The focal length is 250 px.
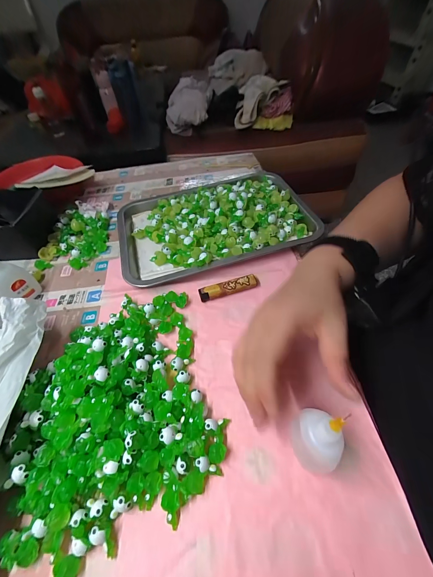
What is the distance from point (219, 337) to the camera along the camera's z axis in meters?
0.310

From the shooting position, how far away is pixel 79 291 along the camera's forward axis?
0.371 metres

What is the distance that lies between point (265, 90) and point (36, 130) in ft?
3.259

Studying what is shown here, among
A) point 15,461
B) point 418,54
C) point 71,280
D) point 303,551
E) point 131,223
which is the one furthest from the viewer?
point 418,54

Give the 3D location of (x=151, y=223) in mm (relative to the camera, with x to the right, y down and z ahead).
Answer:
(-114, -114, 442)

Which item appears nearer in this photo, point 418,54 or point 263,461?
point 263,461

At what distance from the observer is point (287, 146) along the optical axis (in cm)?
94.4

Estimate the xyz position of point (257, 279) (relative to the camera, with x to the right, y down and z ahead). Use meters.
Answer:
(0.058, -0.013, 0.356)

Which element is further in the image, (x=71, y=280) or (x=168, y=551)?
(x=71, y=280)

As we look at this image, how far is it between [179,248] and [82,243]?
159mm

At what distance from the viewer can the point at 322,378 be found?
25.3cm

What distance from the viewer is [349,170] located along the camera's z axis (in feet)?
3.815

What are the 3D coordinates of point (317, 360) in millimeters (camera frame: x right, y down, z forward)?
(104, 74, 260)

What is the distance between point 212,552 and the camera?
0.195 m

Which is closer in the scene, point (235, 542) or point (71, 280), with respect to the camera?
point (235, 542)

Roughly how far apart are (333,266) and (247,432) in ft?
0.611

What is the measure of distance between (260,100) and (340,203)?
0.673m

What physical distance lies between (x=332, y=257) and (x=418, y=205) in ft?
0.409

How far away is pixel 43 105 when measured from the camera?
1037 millimetres

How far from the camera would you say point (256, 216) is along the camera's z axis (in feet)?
1.291

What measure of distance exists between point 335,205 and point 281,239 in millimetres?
1081

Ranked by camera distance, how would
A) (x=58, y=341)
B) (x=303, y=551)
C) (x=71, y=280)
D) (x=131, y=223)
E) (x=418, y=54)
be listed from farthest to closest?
1. (x=418, y=54)
2. (x=131, y=223)
3. (x=71, y=280)
4. (x=58, y=341)
5. (x=303, y=551)

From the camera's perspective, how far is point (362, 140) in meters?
1.028
